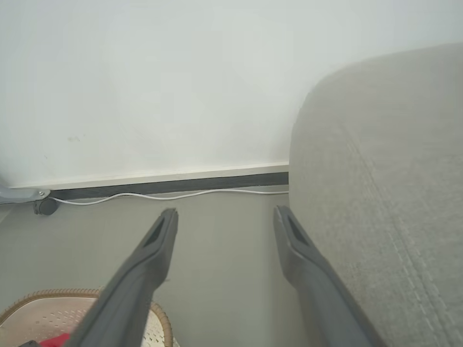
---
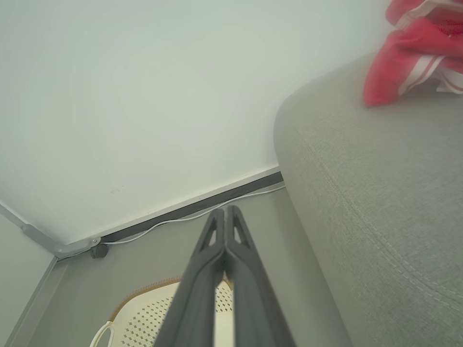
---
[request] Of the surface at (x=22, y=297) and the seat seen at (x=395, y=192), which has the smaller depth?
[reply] the seat seen at (x=395, y=192)
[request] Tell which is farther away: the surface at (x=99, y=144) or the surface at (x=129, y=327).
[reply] the surface at (x=99, y=144)
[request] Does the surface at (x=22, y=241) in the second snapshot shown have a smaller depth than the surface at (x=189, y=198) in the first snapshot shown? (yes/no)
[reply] no
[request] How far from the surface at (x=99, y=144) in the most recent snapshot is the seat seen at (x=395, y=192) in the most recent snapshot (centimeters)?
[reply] 77.0 centimeters
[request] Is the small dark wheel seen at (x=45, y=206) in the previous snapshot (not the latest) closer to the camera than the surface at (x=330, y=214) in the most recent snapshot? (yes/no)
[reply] no
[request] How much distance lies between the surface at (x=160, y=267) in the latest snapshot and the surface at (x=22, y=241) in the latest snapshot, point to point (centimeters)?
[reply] 55.3 centimeters
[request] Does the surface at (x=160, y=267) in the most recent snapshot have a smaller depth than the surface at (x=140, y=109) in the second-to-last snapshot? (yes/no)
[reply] no
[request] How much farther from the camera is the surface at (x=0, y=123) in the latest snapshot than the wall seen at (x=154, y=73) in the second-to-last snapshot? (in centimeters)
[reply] 13.2 centimeters
